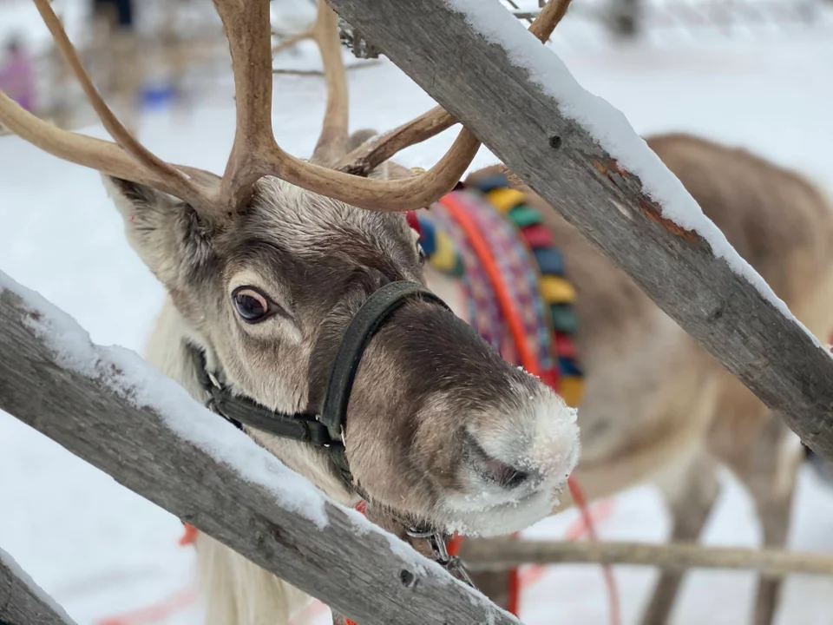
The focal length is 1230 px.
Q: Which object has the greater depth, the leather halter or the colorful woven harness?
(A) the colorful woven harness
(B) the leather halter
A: A
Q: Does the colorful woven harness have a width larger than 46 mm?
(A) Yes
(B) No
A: A
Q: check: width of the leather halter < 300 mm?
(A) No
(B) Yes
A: B
